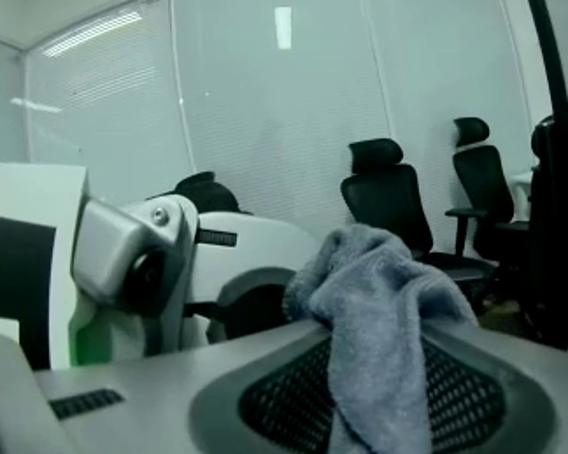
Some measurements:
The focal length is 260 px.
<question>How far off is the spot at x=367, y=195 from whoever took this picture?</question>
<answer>1256 mm</answer>
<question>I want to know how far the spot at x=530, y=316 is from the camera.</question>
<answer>654 mm</answer>
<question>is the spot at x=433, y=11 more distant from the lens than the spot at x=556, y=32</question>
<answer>Yes</answer>
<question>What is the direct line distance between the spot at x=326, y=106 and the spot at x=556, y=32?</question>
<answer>1341 mm</answer>
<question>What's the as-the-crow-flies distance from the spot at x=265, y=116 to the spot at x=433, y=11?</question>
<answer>1282 mm</answer>
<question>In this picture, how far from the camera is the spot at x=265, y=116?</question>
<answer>1404 mm</answer>
